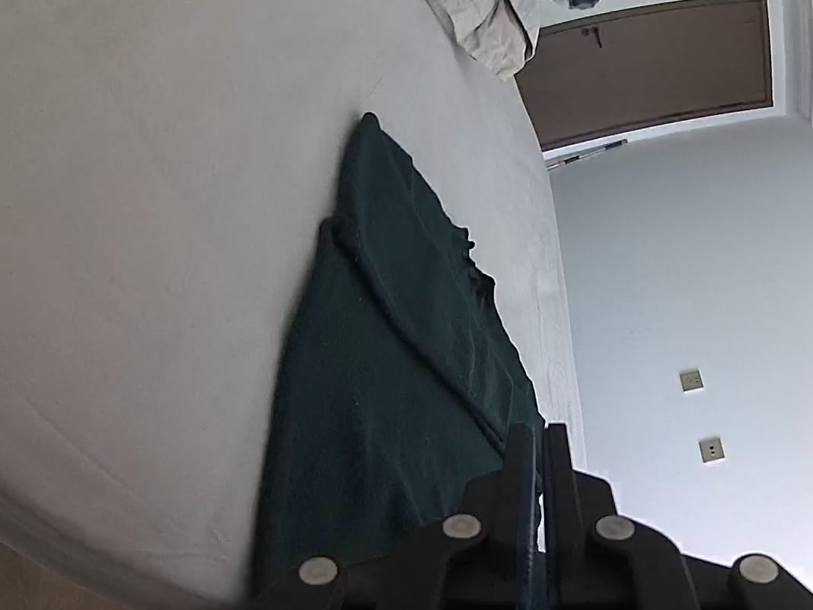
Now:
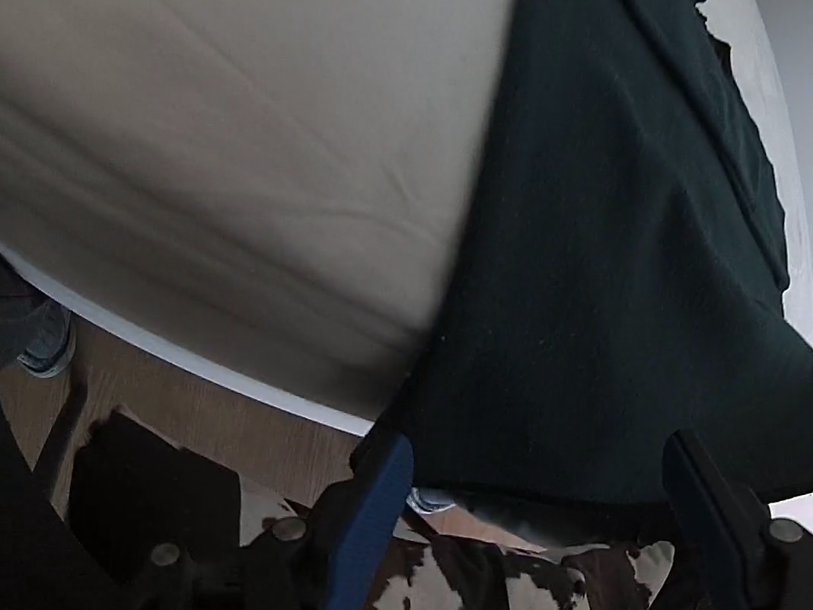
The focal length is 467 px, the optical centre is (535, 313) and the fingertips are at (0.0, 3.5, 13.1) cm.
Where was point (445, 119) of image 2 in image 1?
[237, 490]
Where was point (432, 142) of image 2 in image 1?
[231, 505]
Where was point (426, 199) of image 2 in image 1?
[231, 540]
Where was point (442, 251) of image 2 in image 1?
[242, 566]
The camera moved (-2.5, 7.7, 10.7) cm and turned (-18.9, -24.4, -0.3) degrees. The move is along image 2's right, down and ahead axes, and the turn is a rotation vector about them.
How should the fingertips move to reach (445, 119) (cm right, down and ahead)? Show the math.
Same point in image 1: (237, 490)
Lens distortion: too large to triangulate
Depth ≈ 14.4 cm
Right of the camera ≈ -3.0 cm
Down from the camera ≈ -6.4 cm
Offset = (right, down, depth) − fingertips = (-3.0, -6.4, 14.4) − (0.0, 3.5, 13.1) = (-3.0, -9.9, 1.3) cm
Is that point where the fingertips would close? no
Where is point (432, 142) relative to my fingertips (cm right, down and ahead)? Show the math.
Same point in image 1: (231, 505)
Lens distortion: too large to triangulate
Depth ≈ 14.1 cm
Right of the camera ≈ -3.3 cm
Down from the camera ≈ -5.5 cm
Offset = (right, down, depth) − fingertips = (-3.3, -5.5, 14.1) − (0.0, 3.5, 13.1) = (-3.3, -9.0, 1.0) cm
Is that point where the fingertips would close? no
